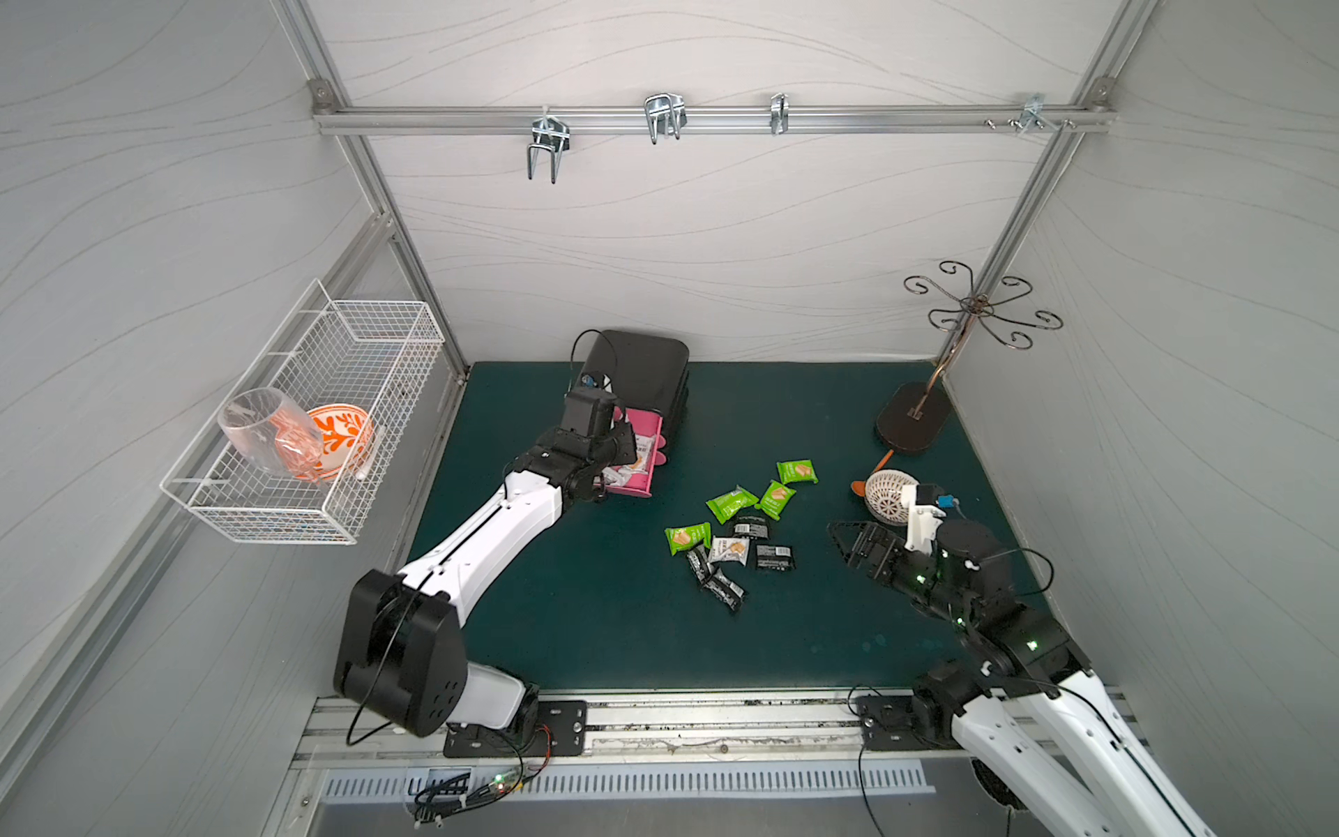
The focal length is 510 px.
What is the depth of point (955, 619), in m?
0.58
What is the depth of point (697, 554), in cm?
88.9
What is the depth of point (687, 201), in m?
0.96
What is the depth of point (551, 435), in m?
0.66
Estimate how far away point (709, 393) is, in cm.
115.7
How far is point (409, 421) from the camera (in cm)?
73.1
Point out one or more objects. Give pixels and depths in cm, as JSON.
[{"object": "black cookie packet", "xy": [775, 557], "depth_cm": 91.4}, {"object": "green cookie packet", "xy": [792, 471], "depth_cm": 103.6}, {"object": "orange spoon", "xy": [858, 487], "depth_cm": 100.5}, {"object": "black mug tree stand", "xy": [915, 418], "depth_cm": 112.3}]
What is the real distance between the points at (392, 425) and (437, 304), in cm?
51.8
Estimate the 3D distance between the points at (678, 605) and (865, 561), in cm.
37.0
